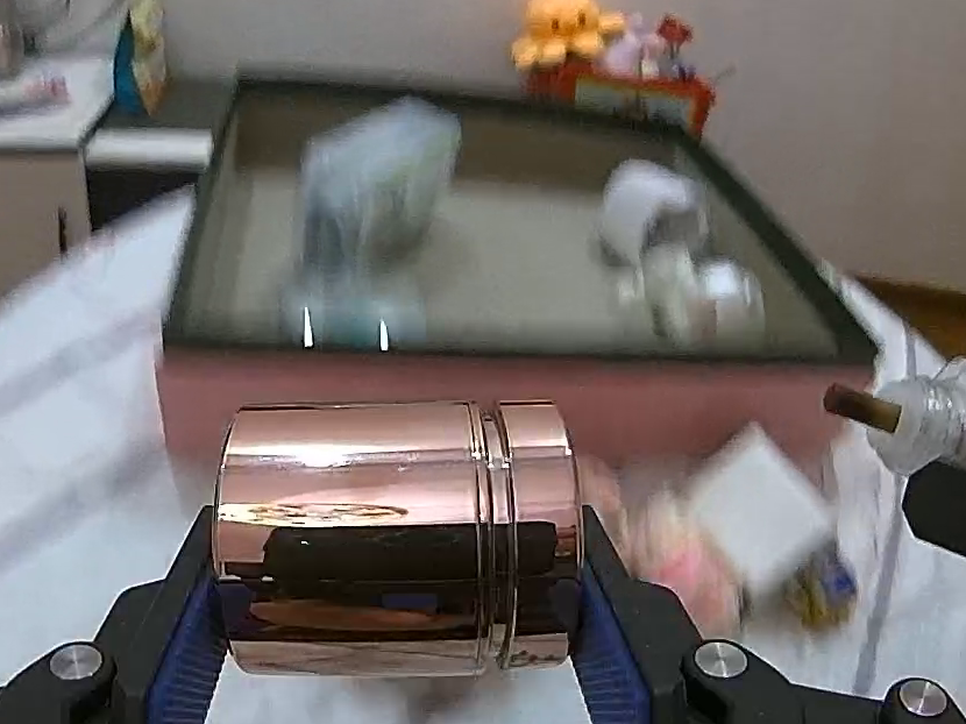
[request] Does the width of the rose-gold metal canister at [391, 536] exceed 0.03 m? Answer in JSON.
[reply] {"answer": true}
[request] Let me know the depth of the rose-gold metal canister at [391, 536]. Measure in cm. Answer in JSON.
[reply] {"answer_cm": 9.4}
